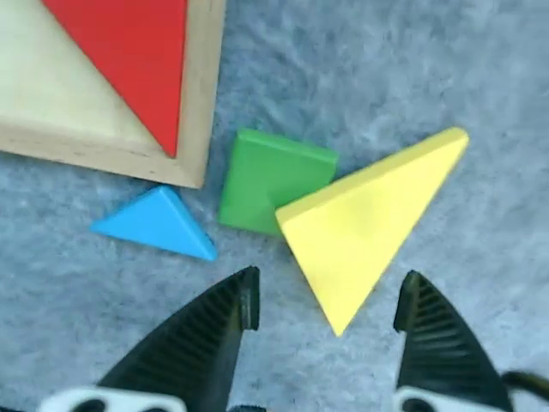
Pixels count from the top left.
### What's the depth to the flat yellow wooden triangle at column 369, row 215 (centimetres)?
13 cm

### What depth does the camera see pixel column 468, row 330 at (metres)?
0.09 m

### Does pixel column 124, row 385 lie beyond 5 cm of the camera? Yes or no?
Yes

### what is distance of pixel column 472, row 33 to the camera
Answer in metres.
0.12 m

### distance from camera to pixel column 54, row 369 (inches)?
7 in

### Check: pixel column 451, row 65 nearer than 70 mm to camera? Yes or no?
No

